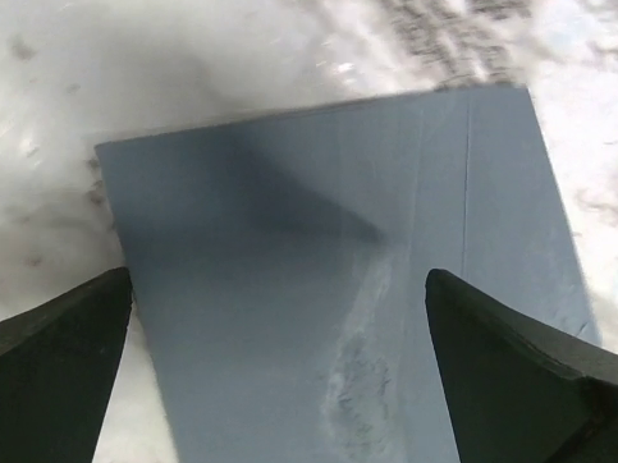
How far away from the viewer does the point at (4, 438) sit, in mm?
84 millimeters

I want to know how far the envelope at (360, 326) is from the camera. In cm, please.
18.0 centimeters

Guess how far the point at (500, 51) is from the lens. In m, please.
0.152 meters

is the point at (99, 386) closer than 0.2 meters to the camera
yes

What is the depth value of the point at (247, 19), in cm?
13.1 centimeters

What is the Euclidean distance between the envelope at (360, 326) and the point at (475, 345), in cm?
7.2 centimeters

